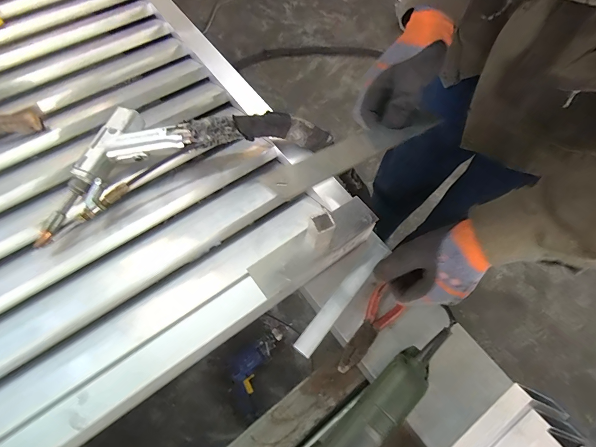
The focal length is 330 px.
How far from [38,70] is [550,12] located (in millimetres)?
795

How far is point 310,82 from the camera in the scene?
164.3cm

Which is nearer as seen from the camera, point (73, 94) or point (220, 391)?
point (73, 94)

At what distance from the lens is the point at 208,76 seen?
63.5 cm

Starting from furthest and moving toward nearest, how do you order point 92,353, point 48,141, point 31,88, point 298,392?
point 31,88 → point 48,141 → point 298,392 → point 92,353

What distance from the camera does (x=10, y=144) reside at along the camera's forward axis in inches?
20.99

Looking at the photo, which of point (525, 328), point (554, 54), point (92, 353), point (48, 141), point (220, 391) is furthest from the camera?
point (525, 328)

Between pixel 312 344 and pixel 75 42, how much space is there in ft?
2.40

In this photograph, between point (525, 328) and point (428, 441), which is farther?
point (525, 328)

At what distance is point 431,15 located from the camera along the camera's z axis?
370 millimetres

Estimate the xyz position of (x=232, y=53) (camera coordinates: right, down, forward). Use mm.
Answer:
(-340, -879, 1699)

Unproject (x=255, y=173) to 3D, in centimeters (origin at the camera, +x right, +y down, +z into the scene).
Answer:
(-7.2, -8.5, 55.9)

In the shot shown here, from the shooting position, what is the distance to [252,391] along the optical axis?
1.00 m

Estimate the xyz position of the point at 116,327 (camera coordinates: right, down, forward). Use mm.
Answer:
(-243, 138, 439)

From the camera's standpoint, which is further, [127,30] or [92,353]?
[127,30]

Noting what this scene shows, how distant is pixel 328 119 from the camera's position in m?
1.54

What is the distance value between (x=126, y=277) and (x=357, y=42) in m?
1.76

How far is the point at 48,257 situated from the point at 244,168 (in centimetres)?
30.4

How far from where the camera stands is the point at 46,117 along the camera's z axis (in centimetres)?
57.4

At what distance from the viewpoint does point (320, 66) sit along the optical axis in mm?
1680

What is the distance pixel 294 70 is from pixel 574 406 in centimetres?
173.0

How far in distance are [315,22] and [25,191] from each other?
1.76 m

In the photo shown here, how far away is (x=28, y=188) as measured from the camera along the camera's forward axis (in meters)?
0.50
